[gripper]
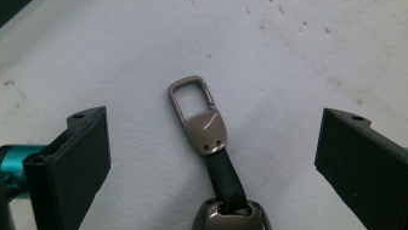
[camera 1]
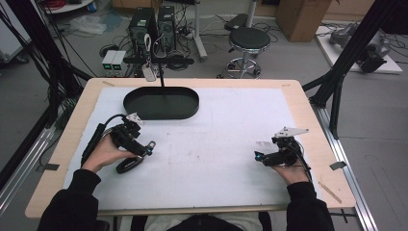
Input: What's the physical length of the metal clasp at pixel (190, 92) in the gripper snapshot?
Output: Around 42 millimetres, longest side.
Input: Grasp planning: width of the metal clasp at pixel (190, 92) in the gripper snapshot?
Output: roughly 20 millimetres
